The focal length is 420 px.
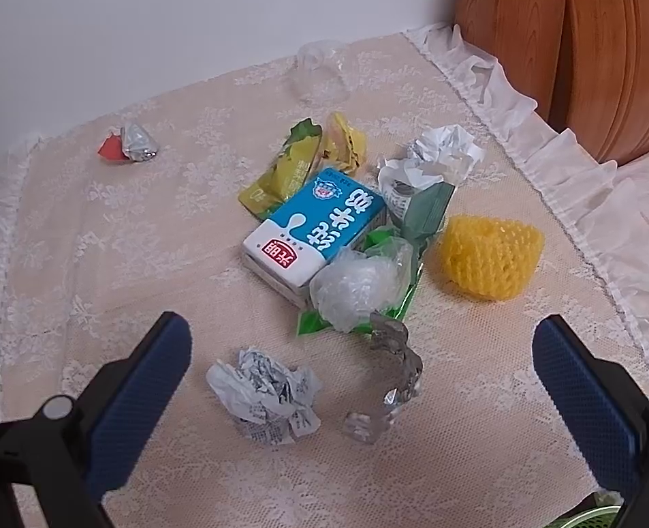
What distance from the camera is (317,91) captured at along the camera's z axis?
47.4 centimetres

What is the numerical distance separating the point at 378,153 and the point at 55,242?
1.167 ft

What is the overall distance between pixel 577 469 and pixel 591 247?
19.8 cm

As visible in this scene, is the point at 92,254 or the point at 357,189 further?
the point at 92,254

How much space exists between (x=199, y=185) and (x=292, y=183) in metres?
0.105

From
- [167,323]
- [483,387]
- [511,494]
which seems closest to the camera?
[167,323]

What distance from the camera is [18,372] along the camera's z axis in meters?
0.306

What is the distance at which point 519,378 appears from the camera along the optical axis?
0.282 m

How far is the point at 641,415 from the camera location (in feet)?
0.206

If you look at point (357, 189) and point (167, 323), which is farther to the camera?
point (357, 189)

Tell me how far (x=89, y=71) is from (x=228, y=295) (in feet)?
1.153

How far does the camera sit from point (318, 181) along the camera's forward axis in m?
0.347

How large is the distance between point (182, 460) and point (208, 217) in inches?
8.64

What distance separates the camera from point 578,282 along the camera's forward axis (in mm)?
316

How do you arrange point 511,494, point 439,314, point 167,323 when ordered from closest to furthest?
point 167,323, point 511,494, point 439,314

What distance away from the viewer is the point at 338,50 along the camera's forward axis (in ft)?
1.702

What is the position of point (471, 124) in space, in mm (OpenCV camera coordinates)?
(164, -154, 429)

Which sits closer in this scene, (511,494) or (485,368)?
(511,494)

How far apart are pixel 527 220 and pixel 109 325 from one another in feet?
1.274

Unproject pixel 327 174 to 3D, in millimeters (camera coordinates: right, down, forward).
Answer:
(3, -75, 349)

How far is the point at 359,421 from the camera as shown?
28.0 centimetres

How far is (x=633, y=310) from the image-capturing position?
11.37 inches

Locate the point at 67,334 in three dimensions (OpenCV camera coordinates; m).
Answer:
(-0.234, 0.071, 0.326)
